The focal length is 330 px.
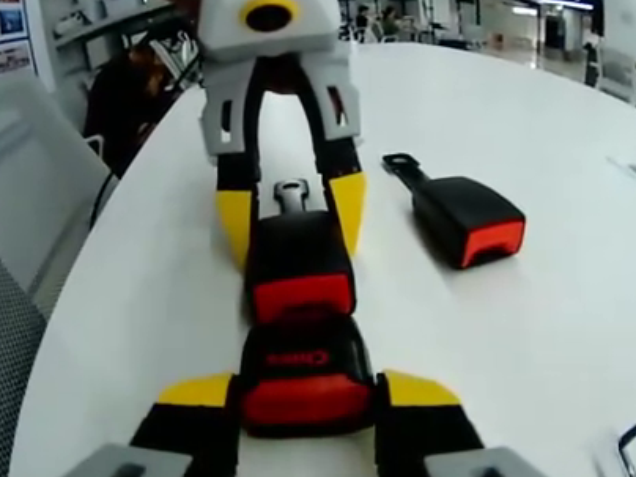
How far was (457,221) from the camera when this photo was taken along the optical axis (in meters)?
0.17

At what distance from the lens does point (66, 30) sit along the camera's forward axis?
57.92 inches

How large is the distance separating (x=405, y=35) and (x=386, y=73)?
5.41 metres

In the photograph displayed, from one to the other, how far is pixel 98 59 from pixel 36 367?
123.56 inches

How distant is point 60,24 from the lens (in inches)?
55.76

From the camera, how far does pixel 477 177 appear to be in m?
0.27

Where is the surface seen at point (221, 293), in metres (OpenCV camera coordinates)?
(-0.056, 0.032, 0.185)

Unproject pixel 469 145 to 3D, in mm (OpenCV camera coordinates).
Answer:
(167, -100, 327)

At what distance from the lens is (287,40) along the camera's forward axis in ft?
0.51

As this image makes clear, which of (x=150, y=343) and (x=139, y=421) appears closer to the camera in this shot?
(x=139, y=421)

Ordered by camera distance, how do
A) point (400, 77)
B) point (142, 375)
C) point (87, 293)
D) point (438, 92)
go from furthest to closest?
point (400, 77)
point (438, 92)
point (87, 293)
point (142, 375)

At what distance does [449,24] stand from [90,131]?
6.12 m

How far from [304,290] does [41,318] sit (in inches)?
13.09

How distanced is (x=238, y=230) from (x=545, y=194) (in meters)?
0.25

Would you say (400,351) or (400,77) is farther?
(400,77)

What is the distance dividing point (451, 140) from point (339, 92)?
208 millimetres

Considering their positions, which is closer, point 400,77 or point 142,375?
point 142,375

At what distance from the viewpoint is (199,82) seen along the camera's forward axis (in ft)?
2.83

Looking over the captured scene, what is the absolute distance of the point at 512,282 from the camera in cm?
16.9

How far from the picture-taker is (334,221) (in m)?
0.19

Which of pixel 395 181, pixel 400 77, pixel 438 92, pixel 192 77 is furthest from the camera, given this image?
pixel 192 77

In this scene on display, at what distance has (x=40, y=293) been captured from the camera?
0.29 metres

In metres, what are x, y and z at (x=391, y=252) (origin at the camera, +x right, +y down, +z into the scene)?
(0.045, 0.009, 0.201)
